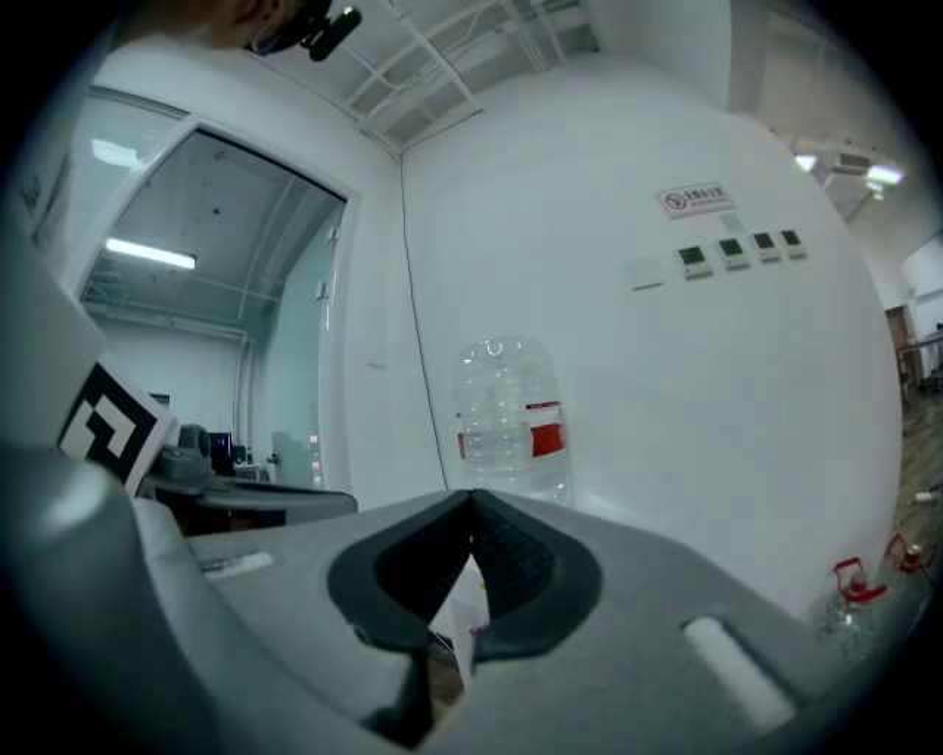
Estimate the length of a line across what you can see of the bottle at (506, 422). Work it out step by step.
True span ≈ 23.0 cm
Edges: (458, 428), (563, 417)
Apparent span = √((563 − 458)² + (428 − 417)²) = 106 px
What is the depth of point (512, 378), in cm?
44.6
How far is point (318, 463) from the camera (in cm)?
72.9
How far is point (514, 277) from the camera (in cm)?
70.3
